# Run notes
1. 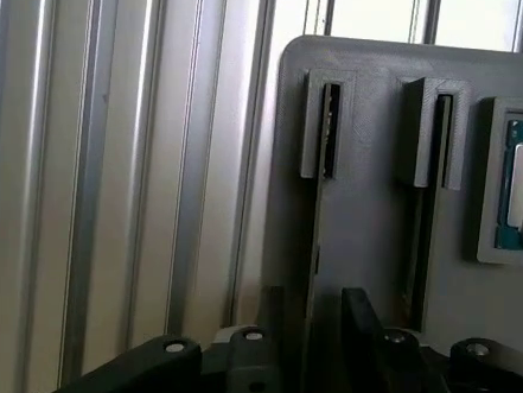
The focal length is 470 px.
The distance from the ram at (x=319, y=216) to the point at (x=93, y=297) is 0.09 m.
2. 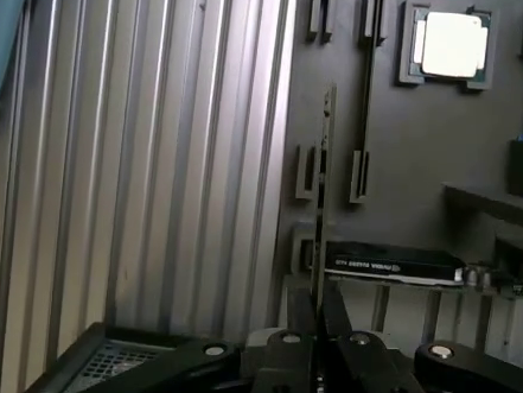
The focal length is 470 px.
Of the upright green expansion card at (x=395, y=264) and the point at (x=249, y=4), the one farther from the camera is the point at (x=249, y=4).
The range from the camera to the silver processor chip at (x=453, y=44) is 0.31 m.
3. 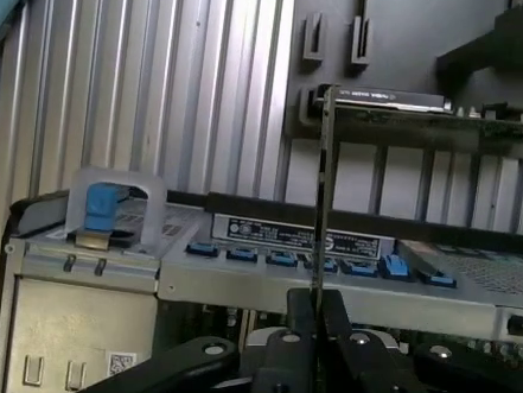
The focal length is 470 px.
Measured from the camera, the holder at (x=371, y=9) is 0.36 m away.
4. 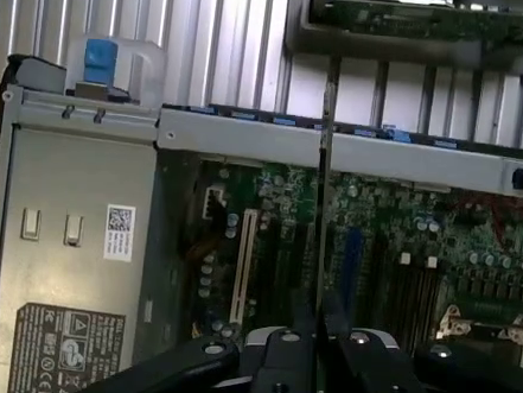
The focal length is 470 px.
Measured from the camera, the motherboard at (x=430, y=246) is 0.36 m away.
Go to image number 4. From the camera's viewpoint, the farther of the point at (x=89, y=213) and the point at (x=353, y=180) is the point at (x=353, y=180).
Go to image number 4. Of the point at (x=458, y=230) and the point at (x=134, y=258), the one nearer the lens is the point at (x=134, y=258).
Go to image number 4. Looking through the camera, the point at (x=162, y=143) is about 0.21 m away.
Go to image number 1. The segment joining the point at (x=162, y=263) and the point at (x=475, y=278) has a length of 0.12 m.
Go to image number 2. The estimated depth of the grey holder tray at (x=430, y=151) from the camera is 0.33 m.
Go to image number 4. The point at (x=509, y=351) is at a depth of 0.37 m.
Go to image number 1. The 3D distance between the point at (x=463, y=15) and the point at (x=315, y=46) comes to 0.06 m.
